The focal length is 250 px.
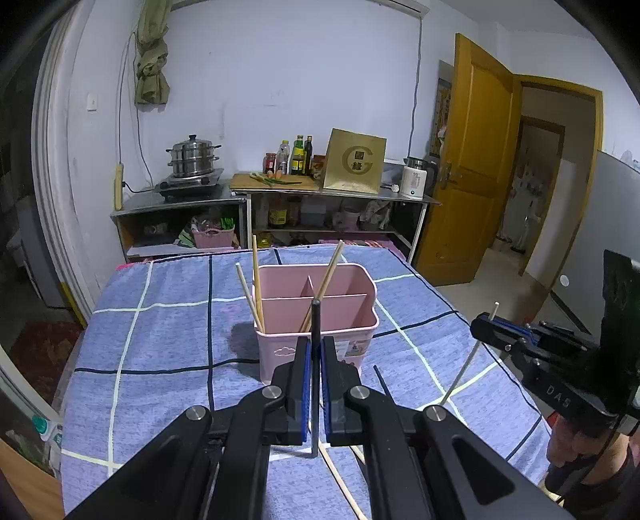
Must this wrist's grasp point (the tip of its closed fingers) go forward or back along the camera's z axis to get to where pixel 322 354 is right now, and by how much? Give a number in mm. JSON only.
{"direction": "back", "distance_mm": 23}

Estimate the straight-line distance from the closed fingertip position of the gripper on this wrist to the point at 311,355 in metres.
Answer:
0.021

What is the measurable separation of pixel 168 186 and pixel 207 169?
235 mm

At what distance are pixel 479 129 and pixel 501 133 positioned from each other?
0.898ft

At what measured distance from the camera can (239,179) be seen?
1168 mm

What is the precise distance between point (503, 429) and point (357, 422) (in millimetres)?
382

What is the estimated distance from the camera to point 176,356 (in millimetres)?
327

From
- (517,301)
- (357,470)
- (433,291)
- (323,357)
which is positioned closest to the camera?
(323,357)

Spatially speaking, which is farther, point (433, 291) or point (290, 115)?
point (290, 115)

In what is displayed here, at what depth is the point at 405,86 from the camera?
1242 mm

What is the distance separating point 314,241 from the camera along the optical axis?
1666mm

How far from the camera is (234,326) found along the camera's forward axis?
401 mm

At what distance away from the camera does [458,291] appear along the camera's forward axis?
6.080 feet

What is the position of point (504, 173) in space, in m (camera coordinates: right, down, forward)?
(1.484, -0.849, 1.389)

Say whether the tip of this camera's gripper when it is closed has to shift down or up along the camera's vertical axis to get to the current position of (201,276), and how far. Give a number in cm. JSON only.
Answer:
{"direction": "up", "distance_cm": 4.2}

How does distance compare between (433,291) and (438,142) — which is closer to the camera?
(433,291)

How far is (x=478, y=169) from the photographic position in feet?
4.354

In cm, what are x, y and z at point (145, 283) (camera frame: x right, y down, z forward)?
(-38.7, 0.8, 45.6)

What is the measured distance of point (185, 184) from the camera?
1.002 metres

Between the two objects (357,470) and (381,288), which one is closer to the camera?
(357,470)

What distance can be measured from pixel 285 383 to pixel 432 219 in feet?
5.311

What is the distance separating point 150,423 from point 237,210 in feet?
3.602

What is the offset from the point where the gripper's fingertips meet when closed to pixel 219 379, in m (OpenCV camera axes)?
(-0.137, 0.104, 0.175)

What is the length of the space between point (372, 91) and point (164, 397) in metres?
1.825

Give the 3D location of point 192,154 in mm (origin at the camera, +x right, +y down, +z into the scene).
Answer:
(-634, -636, 1013)

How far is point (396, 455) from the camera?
0.051m

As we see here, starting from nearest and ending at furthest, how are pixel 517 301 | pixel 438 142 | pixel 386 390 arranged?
pixel 386 390 < pixel 438 142 < pixel 517 301
